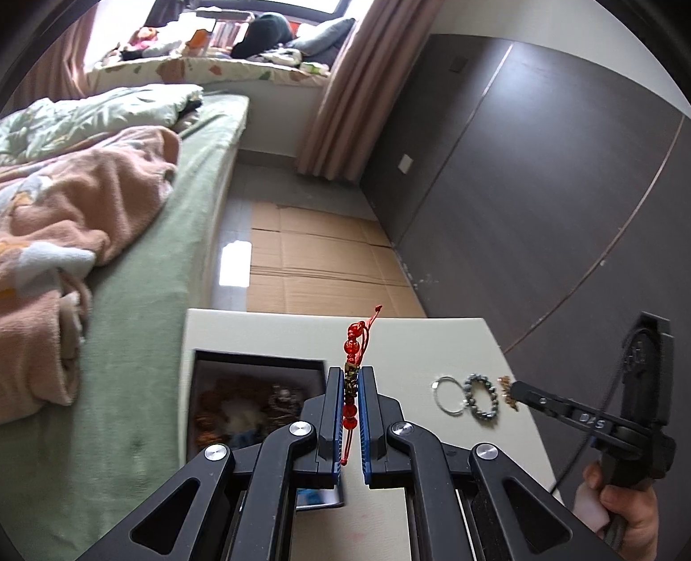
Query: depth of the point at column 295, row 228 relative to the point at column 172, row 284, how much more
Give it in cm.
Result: It's 93.1cm deeper.
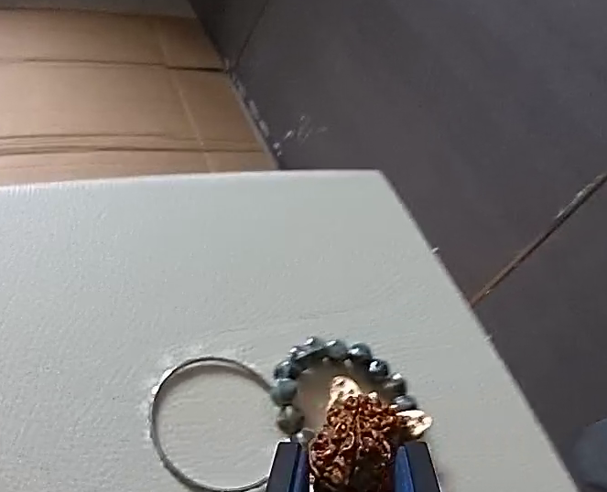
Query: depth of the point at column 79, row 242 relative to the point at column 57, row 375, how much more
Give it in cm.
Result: It's 3.7cm deeper.
